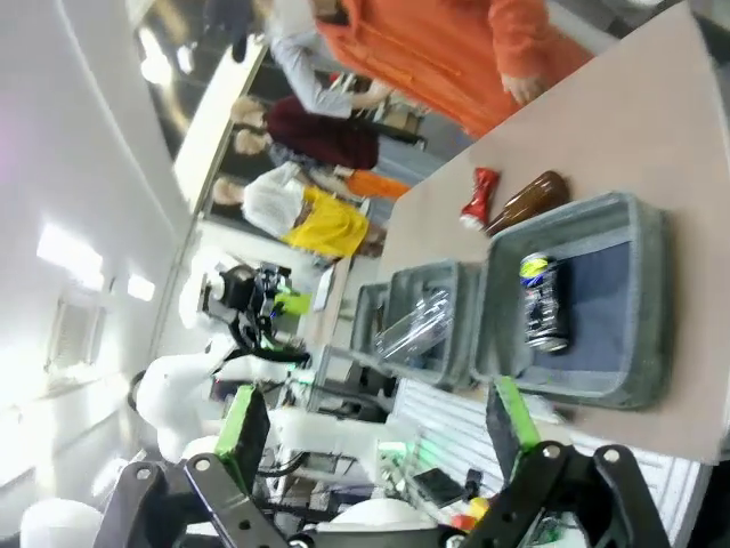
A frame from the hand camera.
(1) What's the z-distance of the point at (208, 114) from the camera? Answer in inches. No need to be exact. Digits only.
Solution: 222
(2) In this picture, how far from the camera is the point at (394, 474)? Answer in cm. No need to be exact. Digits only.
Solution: 111
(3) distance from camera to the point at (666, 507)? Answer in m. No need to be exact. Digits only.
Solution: 0.39
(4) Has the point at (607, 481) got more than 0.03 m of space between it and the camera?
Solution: yep
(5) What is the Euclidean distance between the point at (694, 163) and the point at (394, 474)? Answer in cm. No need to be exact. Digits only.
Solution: 107
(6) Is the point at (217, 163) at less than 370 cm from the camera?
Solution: nope
